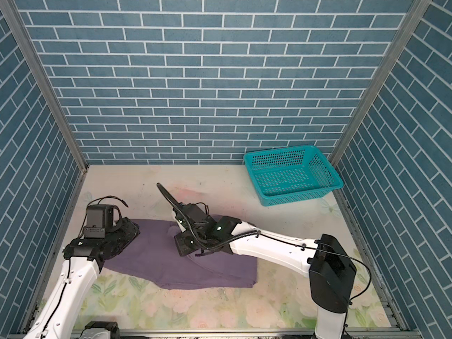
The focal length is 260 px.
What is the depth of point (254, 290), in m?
0.870
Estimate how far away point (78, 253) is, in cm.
54.5
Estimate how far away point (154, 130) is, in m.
1.121
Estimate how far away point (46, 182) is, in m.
0.980
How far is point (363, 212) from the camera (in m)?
1.040
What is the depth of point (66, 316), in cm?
44.4
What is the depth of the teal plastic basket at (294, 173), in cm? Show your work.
Opposite edges: (254, 180), (333, 166)
Physical size ≈ 33.2 cm
Apparent size = √((333 - 254)² + (180 - 166)²) = 80 px
Depth = focal length × physical size / apparent size = 260 × 33.2 / 80 = 107.9 cm
